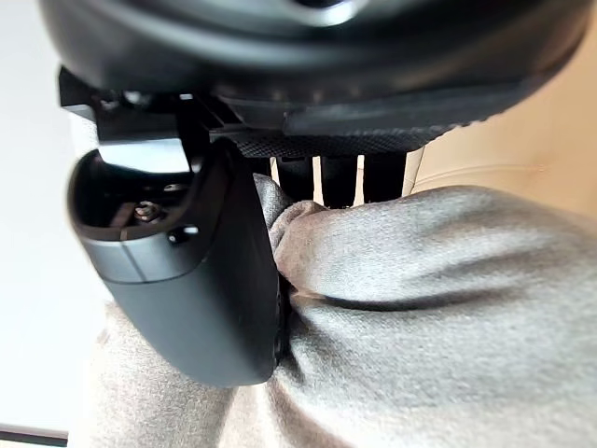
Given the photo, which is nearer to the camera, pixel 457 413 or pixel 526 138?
pixel 457 413

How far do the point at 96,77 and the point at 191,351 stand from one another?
5.9 centimetres

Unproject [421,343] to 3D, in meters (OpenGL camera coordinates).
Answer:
(0.030, -0.030, -0.073)

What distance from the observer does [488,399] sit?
0.207ft

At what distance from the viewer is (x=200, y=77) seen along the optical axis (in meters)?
0.046

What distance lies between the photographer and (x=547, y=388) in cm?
5.9

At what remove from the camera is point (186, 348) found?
2.63 inches

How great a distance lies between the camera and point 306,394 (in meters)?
0.080

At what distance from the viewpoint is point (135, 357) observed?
9.2 centimetres

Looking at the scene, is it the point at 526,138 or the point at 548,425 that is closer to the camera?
the point at 548,425

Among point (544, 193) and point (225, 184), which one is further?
point (544, 193)

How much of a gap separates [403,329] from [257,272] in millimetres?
41

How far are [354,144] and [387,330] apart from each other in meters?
0.051

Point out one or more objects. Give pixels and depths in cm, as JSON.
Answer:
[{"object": "cushion", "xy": [410, 281], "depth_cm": 7.7}]

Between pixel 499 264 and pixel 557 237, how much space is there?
0.015m

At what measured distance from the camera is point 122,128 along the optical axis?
4.9cm

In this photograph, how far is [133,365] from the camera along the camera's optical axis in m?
0.092

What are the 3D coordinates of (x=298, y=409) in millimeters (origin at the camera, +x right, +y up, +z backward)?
(-2, -52, -81)
